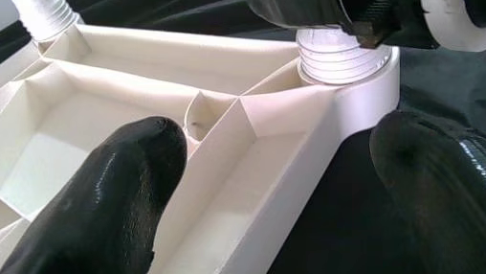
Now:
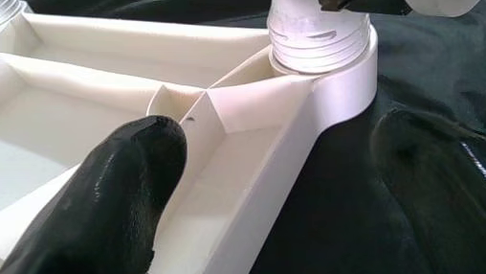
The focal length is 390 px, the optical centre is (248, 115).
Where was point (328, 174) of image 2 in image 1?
[349, 177]
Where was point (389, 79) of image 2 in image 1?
[410, 89]
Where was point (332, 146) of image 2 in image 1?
[353, 151]
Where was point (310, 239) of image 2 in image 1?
[329, 233]
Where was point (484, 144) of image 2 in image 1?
on the gripper
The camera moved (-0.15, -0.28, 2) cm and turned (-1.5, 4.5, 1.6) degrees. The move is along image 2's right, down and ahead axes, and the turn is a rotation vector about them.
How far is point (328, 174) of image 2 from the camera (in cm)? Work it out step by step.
In image 1: (349, 177)
Lens distortion: small
Without the rotation = (349, 177) rotated by (1.5, -4.5, -1.6) degrees = (318, 163)
Parallax in y = 163 - 174 = -11 px
Pixels from centre = 163 - 115 = 48 px
Depth = (focal length * move down - pixels from centre * move ahead) / parallax = (390 * (-0.28) - 48 * 2) / (-11) = (-109.2 - 96) / (-11) = -205.2 / (-11) = 18.7 cm
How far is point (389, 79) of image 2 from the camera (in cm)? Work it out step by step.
In image 1: (410, 89)
Lens distortion: small
Without the rotation = (410, 89) rotated by (1.5, -4.5, -1.6) degrees = (375, 76)
Parallax in x = 375 - 389 = -14 px
Pixels from centre = 375 - 248 = 127 px
Depth = (focal length * move right - pixels from centre * move ahead) / parallax = (390 * (-0.15) - 127 * 2) / (-14) = (-58.5 - 254) / (-14) = -312.5 / (-14) = 22.3 cm
